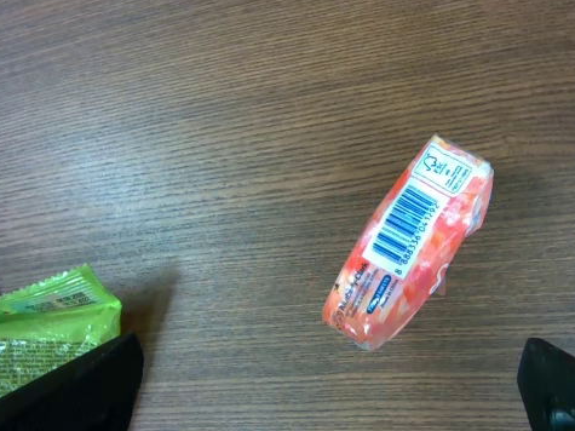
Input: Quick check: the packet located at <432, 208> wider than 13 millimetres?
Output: Yes.
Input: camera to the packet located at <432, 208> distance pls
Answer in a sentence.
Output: The distance from the camera to the packet located at <432, 208> is 126 millimetres.
